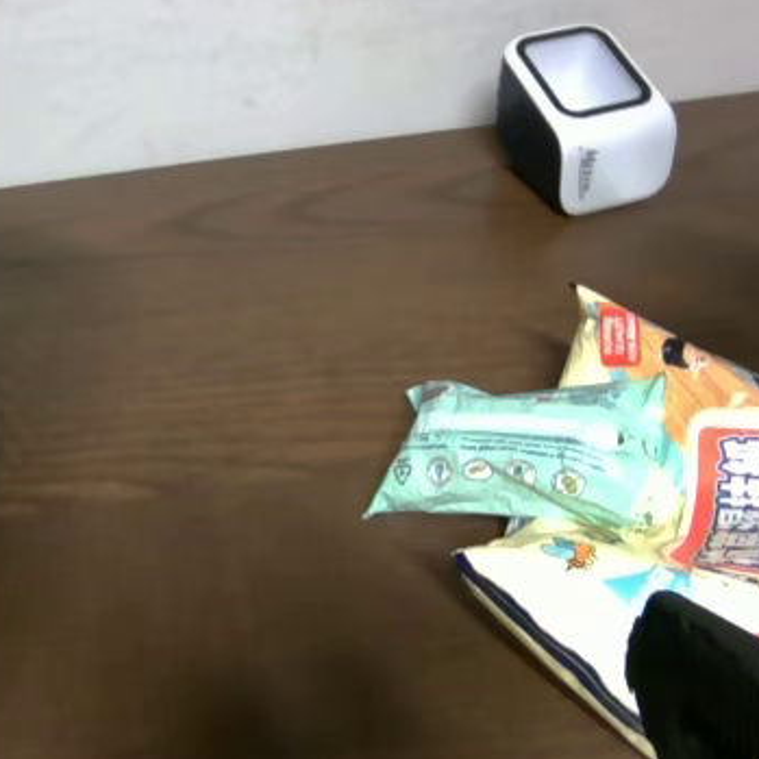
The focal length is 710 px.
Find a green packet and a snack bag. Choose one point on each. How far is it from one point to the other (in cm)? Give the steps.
Green packet: pixel (555, 453), depth ≈ 28.3 cm
Snack bag: pixel (744, 544), depth ≈ 25.6 cm
Gap across the image ≈ 6.7 cm
Depth gap = 28.3 - 25.6 = 2.7 cm
Distance = sqrt(gap across the image^2 + depth gap^2) = sqrt(6.7^2 + 2.7^2) = 7.2 cm
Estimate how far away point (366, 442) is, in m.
0.362
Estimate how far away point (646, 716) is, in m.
0.091
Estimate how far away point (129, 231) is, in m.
0.527
